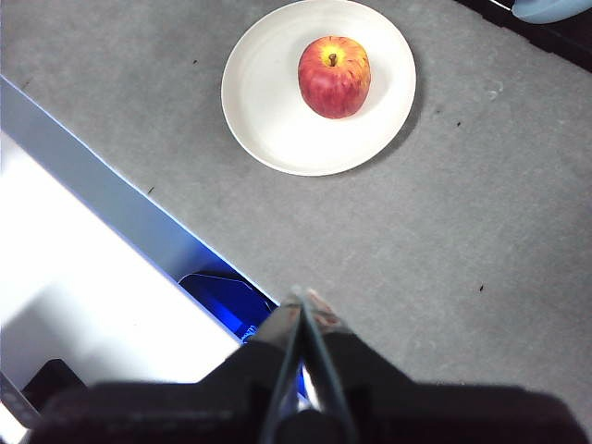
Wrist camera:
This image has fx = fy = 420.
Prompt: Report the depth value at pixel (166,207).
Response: Roughly 44.3 cm from the viewpoint.

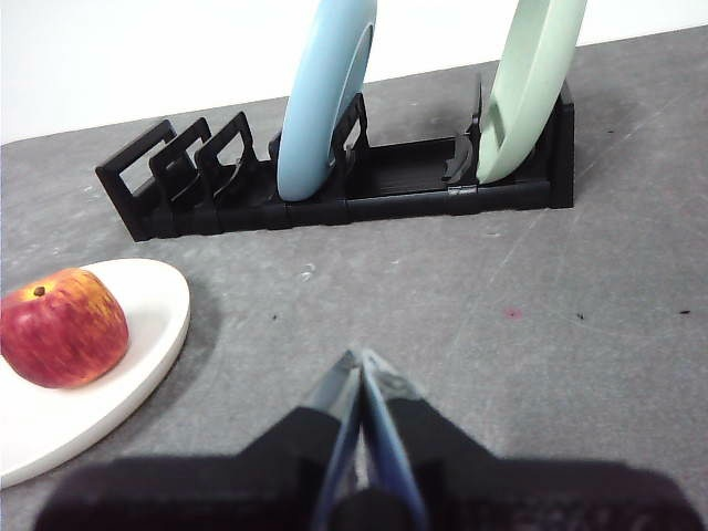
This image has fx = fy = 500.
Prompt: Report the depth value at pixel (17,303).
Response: Roughly 29.9 cm from the viewpoint.

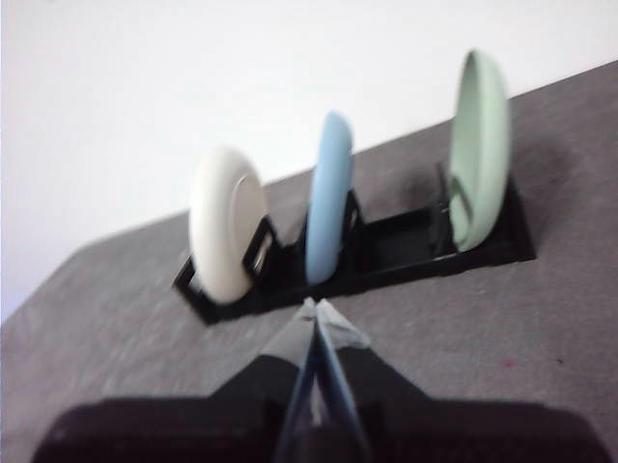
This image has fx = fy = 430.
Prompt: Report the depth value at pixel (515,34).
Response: Roughly 66.8 cm from the viewpoint.

